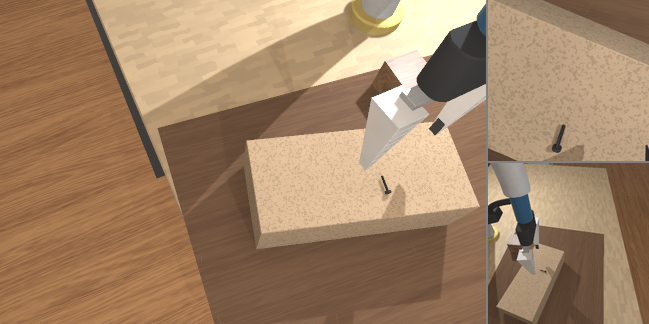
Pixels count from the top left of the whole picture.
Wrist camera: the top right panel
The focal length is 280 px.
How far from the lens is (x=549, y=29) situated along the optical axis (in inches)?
7.62

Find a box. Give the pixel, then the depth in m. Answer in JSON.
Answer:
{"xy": [552, 78], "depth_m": 0.205}

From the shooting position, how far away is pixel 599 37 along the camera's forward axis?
20.8 cm

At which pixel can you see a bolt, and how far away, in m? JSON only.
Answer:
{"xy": [557, 146], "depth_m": 0.217}

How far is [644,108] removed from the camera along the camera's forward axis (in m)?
0.20

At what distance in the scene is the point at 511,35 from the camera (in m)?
0.20

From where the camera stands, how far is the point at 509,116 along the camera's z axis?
0.738ft

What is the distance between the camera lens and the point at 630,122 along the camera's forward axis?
0.20 metres
